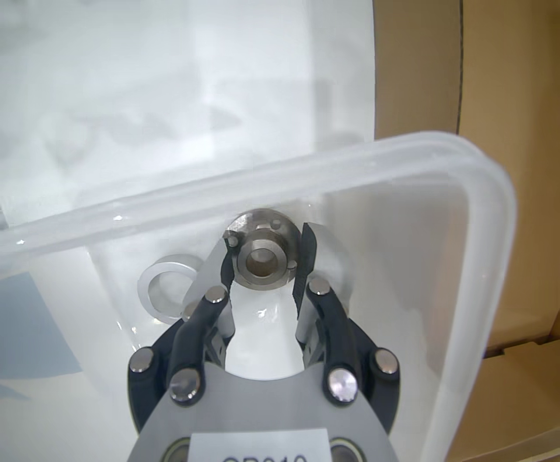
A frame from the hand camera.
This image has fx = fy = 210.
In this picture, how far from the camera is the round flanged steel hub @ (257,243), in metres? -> 0.116 metres
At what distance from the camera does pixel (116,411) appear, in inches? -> 7.6 inches
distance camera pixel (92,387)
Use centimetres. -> 18.3 centimetres
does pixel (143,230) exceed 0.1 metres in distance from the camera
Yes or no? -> yes
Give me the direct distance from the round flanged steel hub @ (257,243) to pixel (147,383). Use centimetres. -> 7.3 centimetres
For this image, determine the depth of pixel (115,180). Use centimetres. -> 13.3 centimetres
